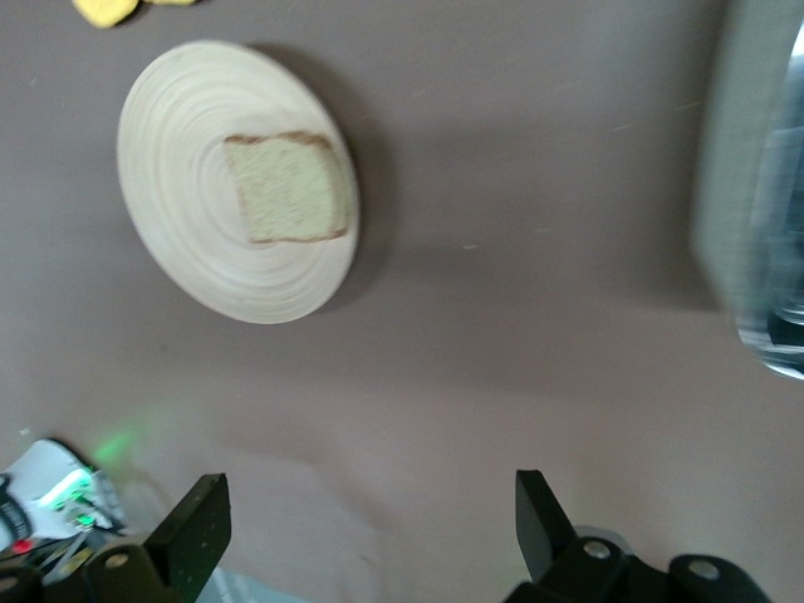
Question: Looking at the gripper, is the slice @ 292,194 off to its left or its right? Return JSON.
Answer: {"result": "left"}

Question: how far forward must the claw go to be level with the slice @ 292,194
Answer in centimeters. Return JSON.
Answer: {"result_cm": 35.8}

